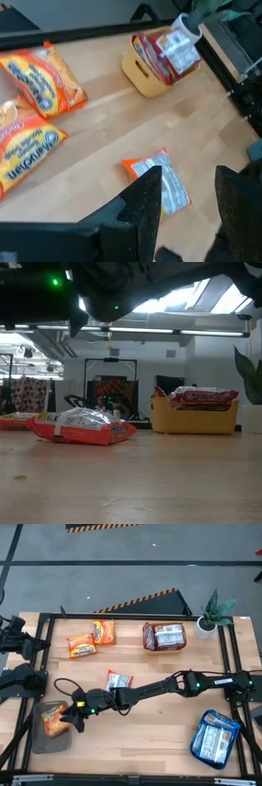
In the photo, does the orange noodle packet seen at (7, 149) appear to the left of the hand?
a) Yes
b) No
a) Yes
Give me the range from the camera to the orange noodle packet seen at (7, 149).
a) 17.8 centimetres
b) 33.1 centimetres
b) 33.1 centimetres
